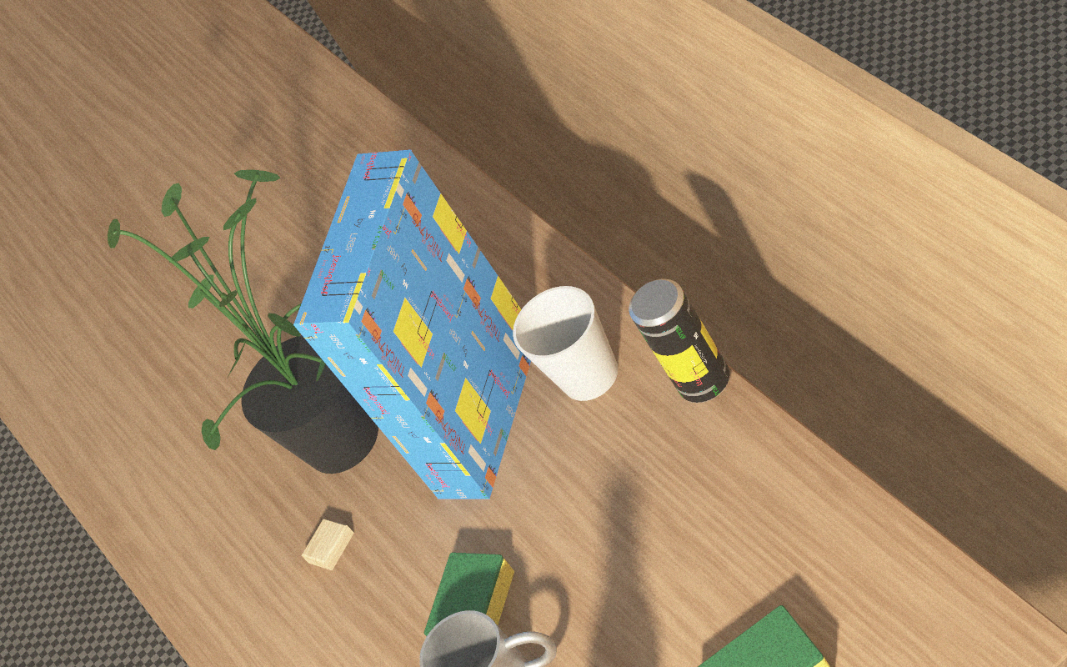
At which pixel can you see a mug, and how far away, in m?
[479, 644], 1.948 m

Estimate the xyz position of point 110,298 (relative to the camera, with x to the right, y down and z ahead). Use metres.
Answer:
(-0.488, -0.041, 2.488)

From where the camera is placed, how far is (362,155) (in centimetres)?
198.8

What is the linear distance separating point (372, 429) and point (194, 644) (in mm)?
274

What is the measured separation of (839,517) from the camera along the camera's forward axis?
6.238 feet

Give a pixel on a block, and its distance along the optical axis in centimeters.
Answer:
(328,544), 210.5 centimeters

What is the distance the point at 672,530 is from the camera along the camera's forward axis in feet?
6.46

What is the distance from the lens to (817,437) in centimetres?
196.2

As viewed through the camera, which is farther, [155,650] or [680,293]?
[155,650]

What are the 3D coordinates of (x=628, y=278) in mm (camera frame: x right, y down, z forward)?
(127, -74, 2894)

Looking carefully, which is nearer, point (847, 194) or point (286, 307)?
point (847, 194)

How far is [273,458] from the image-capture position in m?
2.23

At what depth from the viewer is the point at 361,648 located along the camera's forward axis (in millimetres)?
2035

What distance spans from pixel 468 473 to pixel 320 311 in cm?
25.2

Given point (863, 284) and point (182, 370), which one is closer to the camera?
point (863, 284)

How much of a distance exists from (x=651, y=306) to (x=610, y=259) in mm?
946

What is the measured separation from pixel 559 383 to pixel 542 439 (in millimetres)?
61

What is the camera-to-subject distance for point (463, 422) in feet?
6.68

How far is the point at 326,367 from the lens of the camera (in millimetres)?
2123
